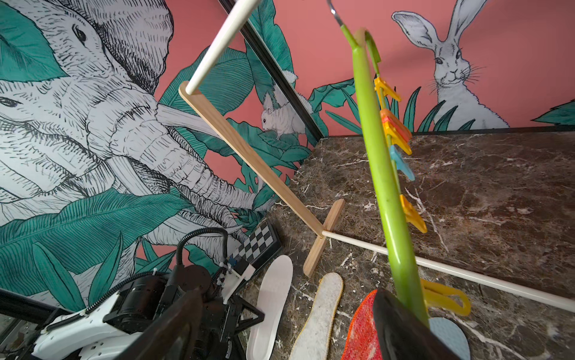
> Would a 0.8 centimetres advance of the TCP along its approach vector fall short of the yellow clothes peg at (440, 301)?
Yes.
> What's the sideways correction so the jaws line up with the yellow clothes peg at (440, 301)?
Measured left/right from the fingertips, the yellow clothes peg at (440, 301) sits 9.4 centimetres to the right.
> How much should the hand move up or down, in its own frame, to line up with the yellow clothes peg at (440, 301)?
In the gripper frame, the yellow clothes peg at (440, 301)'s up/down displacement from the approach line is 2.6 centimetres down.
